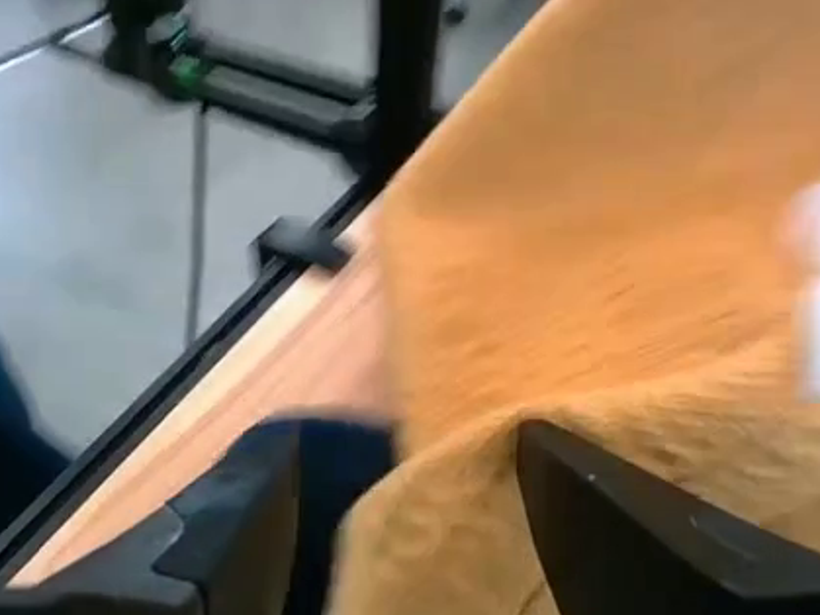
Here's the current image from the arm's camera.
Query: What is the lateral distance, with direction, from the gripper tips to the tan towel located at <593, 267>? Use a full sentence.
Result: I need to move sideways to line up with the tan towel located at <593, 267>, and the move is 42 millimetres right.
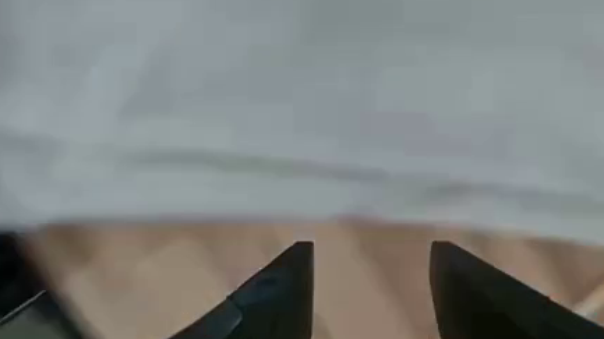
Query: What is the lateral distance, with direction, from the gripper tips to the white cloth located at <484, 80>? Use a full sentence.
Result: I need to move sideways to line up with the white cloth located at <484, 80>, and the move is 72 millimetres right.
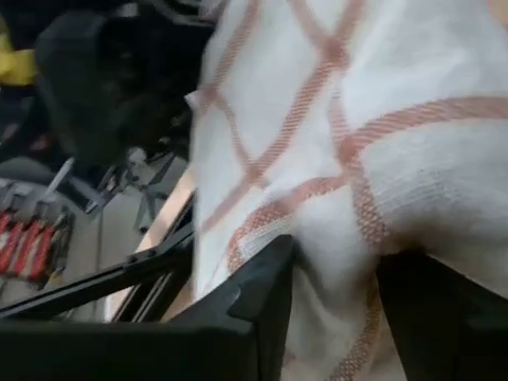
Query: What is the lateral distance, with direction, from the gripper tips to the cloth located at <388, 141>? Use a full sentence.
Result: I need to move sideways to line up with the cloth located at <388, 141>, and the move is 10 millimetres right.
